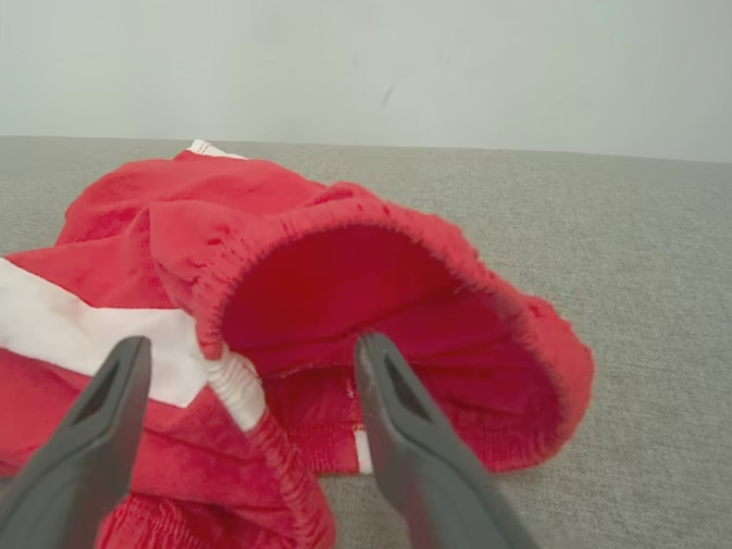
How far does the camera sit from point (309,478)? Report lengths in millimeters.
approximately 130mm
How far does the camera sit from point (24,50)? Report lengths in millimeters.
approximately 624mm
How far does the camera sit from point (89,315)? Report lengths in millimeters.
approximately 171mm
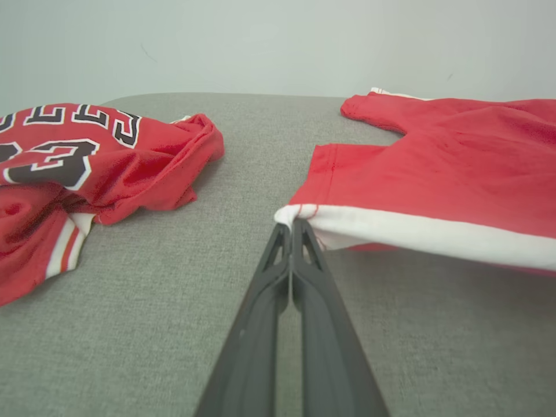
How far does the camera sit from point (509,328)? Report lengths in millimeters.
approximately 141mm
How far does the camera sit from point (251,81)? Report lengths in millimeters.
approximately 571mm
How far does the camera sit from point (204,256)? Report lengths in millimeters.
approximately 179mm
